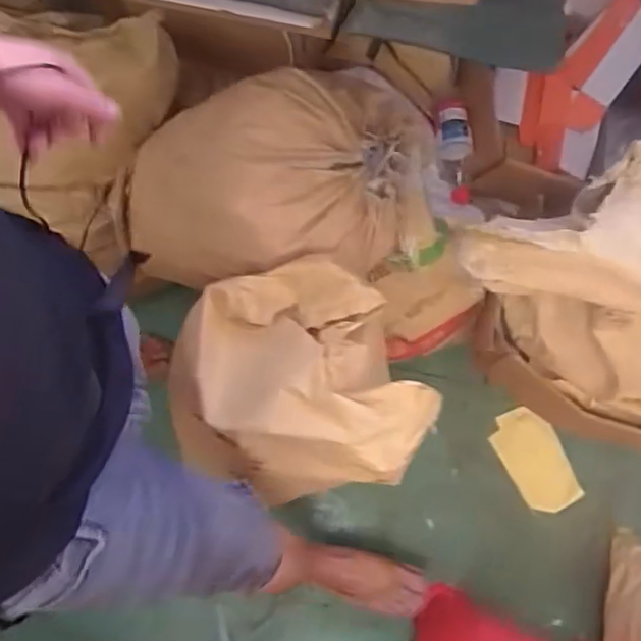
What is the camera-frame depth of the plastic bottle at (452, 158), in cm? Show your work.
Edge pixels: (454, 99), (454, 203)
True size parallel to the image plane: about 18.9 cm
Size in the image = 203 - 99 = 104 px
Focal length: about 650 px
Distance = focal length * true size / size in the image = 650 * 18.9 / 104 = 118.1 cm
